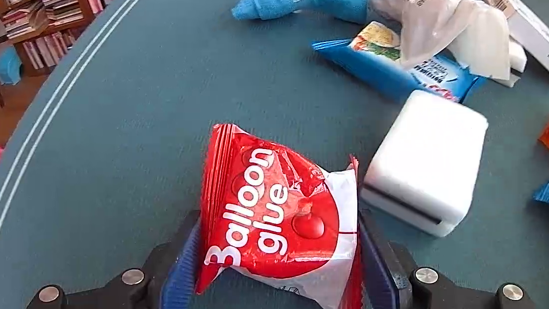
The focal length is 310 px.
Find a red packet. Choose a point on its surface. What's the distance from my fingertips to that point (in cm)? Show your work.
Where the fingertips would meet: pixel (282, 216), depth ≈ 13.1 cm
Red packet: pixel (278, 218), depth ≈ 10.1 cm
Forward = object depth − fingertip depth = 10.1 − 13.1 = -3.0 cm
Right of the fingertips ≈ -0.1 cm
Down from the fingertips ≈ -0.7 cm
Straight-line distance = √(forward² + right² + down²) = √((-3.0)² + (-0.1)² + (-0.7)²) = 3.1 cm
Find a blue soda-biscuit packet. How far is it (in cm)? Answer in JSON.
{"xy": [370, 55], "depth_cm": 17.5}
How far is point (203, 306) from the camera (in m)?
0.114
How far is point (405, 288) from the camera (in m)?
0.072
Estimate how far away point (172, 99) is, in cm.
19.5
